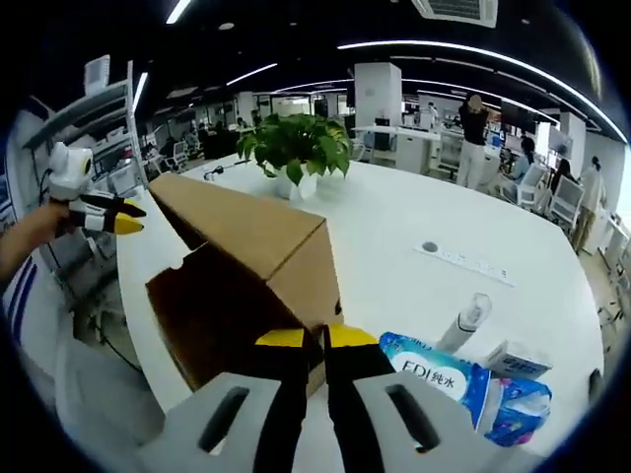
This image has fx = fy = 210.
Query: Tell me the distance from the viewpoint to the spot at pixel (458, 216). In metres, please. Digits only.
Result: 0.556
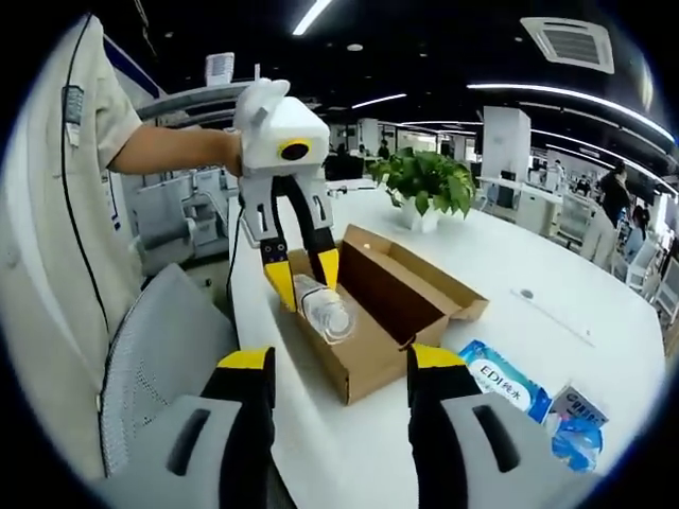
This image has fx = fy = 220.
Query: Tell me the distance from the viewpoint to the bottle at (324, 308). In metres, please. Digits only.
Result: 0.148
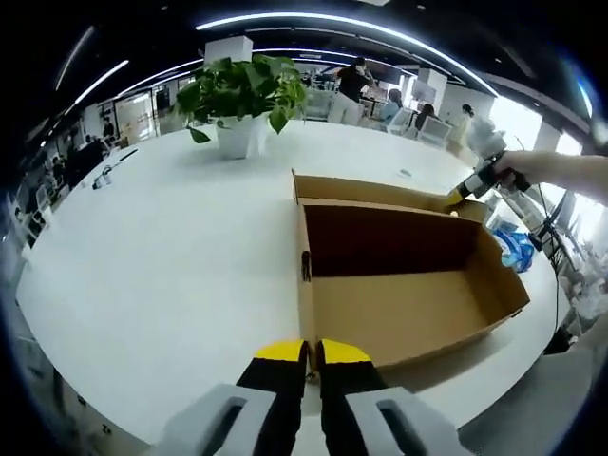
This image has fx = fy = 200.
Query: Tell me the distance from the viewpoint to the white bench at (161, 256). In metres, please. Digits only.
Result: 0.241
